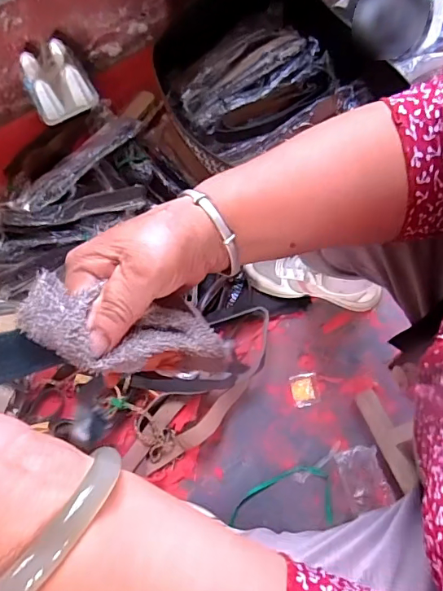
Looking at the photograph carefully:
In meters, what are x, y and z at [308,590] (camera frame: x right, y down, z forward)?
(0.043, 0.148, 0.230)

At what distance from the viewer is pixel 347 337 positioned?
835 mm

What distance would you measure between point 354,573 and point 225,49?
2.744 ft

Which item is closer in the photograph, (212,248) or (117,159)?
(212,248)

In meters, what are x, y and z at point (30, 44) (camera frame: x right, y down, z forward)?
(-0.380, -0.499, 0.913)

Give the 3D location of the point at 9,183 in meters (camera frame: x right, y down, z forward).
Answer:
(-0.430, -0.227, 0.931)

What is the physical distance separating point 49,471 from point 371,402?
0.662m

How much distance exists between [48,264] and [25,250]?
0.045 metres

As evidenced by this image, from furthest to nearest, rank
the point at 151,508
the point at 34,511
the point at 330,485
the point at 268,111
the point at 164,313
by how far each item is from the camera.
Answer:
the point at 268,111 > the point at 330,485 > the point at 164,313 > the point at 151,508 > the point at 34,511

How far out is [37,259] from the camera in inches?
30.79

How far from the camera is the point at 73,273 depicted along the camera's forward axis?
0.841ft

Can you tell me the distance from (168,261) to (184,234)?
0.95 inches

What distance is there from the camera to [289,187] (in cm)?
29.5

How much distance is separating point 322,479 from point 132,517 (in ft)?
2.002

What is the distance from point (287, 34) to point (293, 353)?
614 mm

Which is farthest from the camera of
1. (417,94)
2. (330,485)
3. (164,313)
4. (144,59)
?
(144,59)

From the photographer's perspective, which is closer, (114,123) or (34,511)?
(34,511)

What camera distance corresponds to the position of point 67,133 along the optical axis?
0.938 meters

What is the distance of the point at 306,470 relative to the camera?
75.3 centimetres

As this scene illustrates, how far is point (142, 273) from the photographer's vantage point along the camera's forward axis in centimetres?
24.6

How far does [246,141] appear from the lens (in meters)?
0.827

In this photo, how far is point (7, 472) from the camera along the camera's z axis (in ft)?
0.615
